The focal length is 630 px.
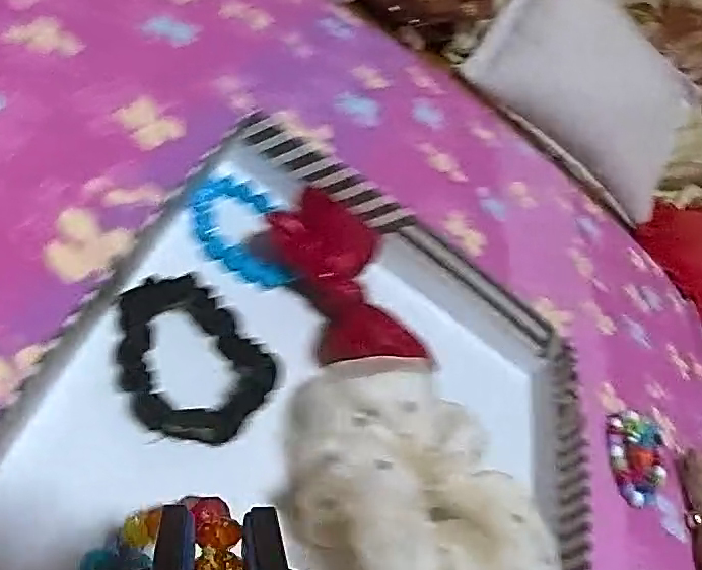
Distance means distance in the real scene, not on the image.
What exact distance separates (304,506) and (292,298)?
0.11 meters

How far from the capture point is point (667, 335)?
641mm

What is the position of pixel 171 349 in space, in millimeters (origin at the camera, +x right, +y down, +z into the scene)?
(-67, 24, 226)

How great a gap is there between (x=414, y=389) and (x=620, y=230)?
64.2cm

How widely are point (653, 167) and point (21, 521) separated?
109.0 cm

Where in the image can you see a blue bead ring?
(232, 229)

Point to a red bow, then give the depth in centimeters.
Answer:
[339, 280], 28.6 centimeters

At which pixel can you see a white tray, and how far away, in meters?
(60, 488), 0.166 meters

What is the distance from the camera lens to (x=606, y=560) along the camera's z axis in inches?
12.52

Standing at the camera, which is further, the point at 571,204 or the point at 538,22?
the point at 538,22

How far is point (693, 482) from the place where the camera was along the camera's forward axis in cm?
43.4

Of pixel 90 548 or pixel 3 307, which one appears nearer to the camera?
pixel 90 548

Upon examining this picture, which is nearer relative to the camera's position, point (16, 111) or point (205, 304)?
point (205, 304)

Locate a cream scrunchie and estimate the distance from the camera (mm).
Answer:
[415, 498], 201 mm

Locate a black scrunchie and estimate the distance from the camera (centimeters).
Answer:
(197, 361), 23.0 centimeters

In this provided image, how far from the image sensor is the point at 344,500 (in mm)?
186

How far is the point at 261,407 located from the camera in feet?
0.77

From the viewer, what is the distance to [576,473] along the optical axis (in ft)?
0.95

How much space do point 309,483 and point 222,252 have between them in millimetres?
118

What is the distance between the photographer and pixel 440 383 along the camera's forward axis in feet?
1.03

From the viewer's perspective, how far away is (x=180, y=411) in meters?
0.20

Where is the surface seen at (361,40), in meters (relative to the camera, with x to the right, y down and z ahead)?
(0.021, -0.258, 0.627)
